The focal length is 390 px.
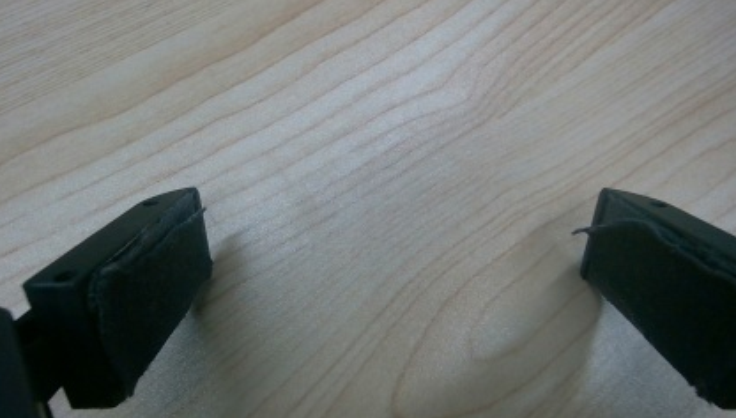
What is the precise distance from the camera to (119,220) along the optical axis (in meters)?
0.07

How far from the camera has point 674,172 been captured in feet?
0.35

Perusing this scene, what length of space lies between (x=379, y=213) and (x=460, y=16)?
7.6 centimetres

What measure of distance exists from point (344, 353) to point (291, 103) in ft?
0.24

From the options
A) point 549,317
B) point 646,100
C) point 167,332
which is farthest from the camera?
point 646,100

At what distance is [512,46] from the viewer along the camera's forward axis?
0.12m

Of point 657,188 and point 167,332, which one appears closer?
point 167,332

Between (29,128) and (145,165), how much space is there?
39 millimetres

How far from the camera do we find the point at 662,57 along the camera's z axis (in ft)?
0.40

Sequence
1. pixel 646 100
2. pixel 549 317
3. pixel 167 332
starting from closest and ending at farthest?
pixel 167 332 < pixel 549 317 < pixel 646 100

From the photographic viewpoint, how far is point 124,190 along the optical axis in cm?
10.4

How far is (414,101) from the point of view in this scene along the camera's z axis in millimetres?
115

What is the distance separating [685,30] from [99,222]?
189 millimetres

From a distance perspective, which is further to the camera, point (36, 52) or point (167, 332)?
point (36, 52)

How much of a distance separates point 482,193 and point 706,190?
0.06m

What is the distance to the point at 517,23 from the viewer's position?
0.419 feet

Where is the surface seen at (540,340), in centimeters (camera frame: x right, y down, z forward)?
(4.1, 3.1, 9.0)

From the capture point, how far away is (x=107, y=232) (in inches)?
2.61

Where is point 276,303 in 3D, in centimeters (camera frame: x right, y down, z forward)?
(-2.2, 2.3, 9.3)

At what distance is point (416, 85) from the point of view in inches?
4.63

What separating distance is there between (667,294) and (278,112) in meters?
0.10

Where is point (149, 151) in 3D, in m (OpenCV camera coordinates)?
(-0.062, -0.016, 0.108)
